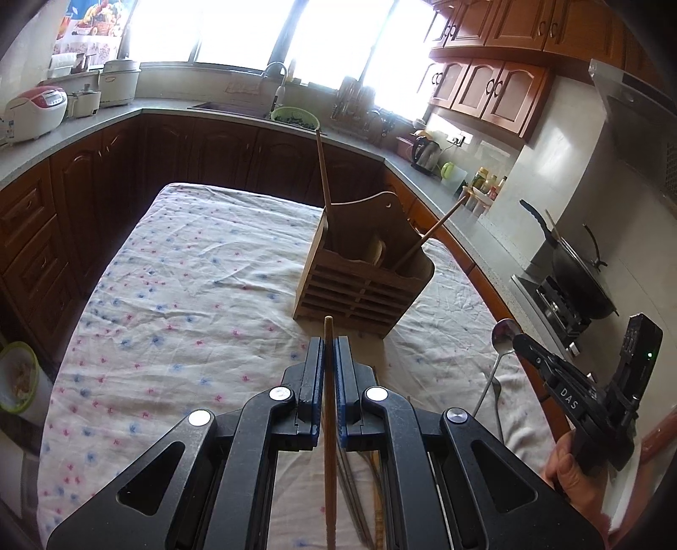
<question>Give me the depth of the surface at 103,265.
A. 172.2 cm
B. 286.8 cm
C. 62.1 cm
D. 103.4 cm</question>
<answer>D</answer>
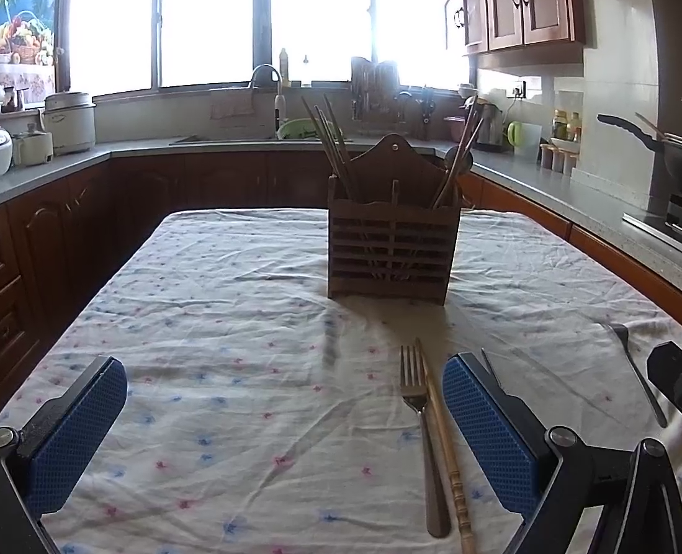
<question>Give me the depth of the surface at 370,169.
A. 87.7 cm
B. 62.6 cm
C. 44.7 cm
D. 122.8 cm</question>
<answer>C</answer>
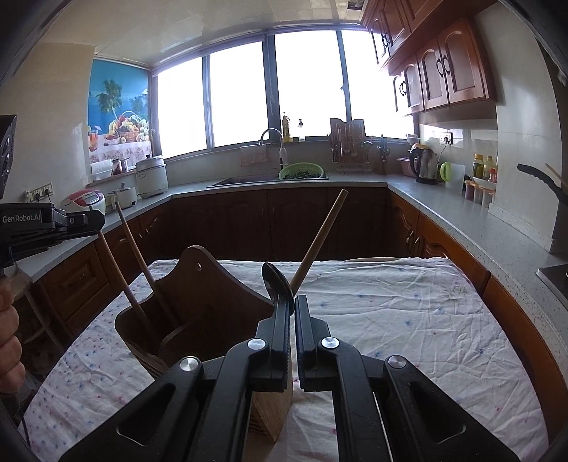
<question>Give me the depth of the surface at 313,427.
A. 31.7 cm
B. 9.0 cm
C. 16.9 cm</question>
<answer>C</answer>
